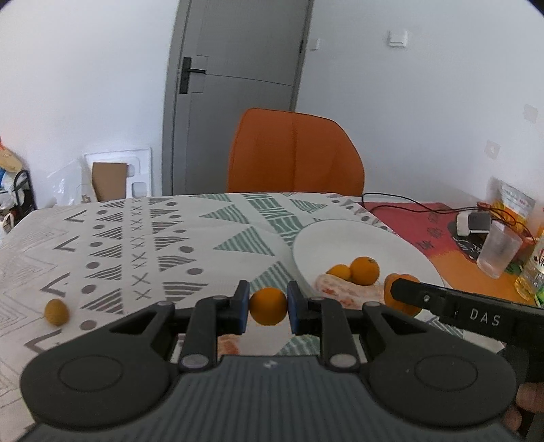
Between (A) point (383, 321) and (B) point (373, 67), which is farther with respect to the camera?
(B) point (373, 67)

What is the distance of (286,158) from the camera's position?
0.757m

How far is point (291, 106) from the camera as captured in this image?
1.614 m

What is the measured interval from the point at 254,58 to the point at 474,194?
1428mm

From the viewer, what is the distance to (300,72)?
4.904ft

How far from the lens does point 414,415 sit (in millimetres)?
36

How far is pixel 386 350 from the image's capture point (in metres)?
0.060

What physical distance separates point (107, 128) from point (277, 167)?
1.190 metres

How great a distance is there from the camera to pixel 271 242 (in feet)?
1.162

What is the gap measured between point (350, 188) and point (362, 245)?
487 millimetres

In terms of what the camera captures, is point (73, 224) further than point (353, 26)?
No

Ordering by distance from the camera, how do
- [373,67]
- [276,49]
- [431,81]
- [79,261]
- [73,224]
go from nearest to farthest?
[79,261], [73,224], [431,81], [373,67], [276,49]

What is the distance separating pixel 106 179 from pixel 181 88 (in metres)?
0.717

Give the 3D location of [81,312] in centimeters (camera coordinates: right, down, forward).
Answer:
(-18.7, 8.3, 18.8)

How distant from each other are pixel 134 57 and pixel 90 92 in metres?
0.331

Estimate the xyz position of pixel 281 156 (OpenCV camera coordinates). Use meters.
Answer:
(0.032, -0.217, 0.744)

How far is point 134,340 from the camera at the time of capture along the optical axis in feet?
0.204

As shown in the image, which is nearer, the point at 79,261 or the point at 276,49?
the point at 79,261

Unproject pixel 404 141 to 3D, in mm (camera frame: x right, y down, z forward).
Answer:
(541, -350, 886)

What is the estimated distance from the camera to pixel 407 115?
0.845m

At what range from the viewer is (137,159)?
1.375m

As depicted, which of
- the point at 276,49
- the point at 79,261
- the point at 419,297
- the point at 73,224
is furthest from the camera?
the point at 276,49

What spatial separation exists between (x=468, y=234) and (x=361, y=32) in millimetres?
1116
